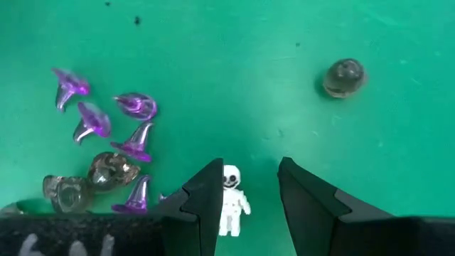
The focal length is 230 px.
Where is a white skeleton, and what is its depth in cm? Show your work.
Position in the image: (231, 199)
Edges: (233, 236), (238, 168)
Span in the image = sqrt((238 - 233)^2 + (236 - 168)^2) = 68 px
Real span ≈ 3.5 cm
Depth = focal length * real span / span in the image = 230 * 3.5 / 68 = 11.8 cm
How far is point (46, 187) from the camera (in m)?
0.117
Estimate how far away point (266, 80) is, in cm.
12.8
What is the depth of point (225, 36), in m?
0.131
